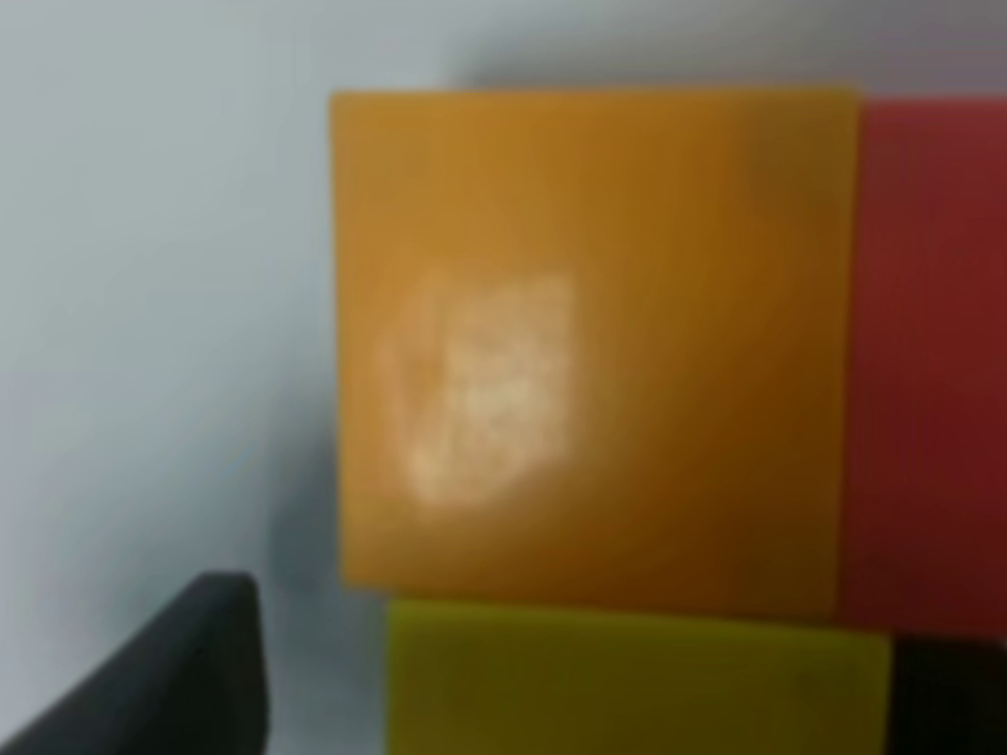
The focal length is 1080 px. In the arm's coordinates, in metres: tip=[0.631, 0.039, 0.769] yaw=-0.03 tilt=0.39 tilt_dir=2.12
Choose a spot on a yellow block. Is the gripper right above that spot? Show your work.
Yellow block: at (634, 693)
Where the gripper would land: (515, 614)
Offset right in the image ≈ 0.014 m
Offset up in the image ≈ 0.000 m
Image right, in the arm's axes = (cos(yaw), sin(yaw)) = (cos(-0.03), sin(-0.03)) = (1.000, -0.030)
Image up, in the arm's axes = (-sin(yaw), cos(yaw)) = (0.030, 1.000)
Move = offset right × image right + offset up × image up = 0.014 × (1.000, -0.030) + 0.000 × (0.030, 1.000) = (0.014, 0.000) m
Goal = tip + move = (0.631, 0.039) + (0.014, 0.000) = (0.645, 0.039) m
Length of the move = √(0.014² + 0.000²) = 0.014 m
Lined up (within 0.02 m)? 0.014 < 0.02, so yes
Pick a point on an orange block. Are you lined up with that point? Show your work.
Orange block: at (597, 345)
Where the gripper would land: (515, 614)
Offset right in the image ≈ 0.011 m
Offset up in the image ≈ 0.031 m
Image right, in the arm's axes = (cos(yaw), sin(yaw)) = (cos(-0.03), sin(-0.03)) = (1.000, -0.030)
Image up, in the arm's axes = (-sin(yaw), cos(yaw)) = (0.030, 1.000)
Move = offset right × image right + offset up × image up = 0.011 × (1.000, -0.030) + 0.031 × (0.030, 1.000) = (0.012, 0.031) m
Goal = tip + move = (0.631, 0.039) + (0.012, 0.031) = (0.643, 0.070) m
Length of the move = √(0.012² + 0.031²) = 0.033 m
Lined up (within 0.02 m)? 0.033 ≥ 0.02, so no
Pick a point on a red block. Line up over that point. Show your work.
Red block: at (954, 363)
Where the gripper would land: (515, 614)
Offset right in the image ≈ 0.040 m
Offset up in the image ≈ 0.030 m
Image right, in the arm's axes = (cos(yaw), sin(yaw)) = (cos(-0.03), sin(-0.03)) = (1.000, -0.030)
Image up, in the arm's axes = (-sin(yaw), cos(yaw)) = (0.030, 1.000)
Move = offset right × image right + offset up × image up = 0.040 × (1.000, -0.030) + 0.030 × (0.030, 1.000) = (0.041, 0.029) m
Goal = tip + move = (0.631, 0.039) + (0.041, 0.029) = (0.672, 0.068) m
Length of the move = √(0.041² + 0.029²) = 0.050 m
Lined up before moving (within 0.02 m)? 0.050 ≥ 0.02, so no
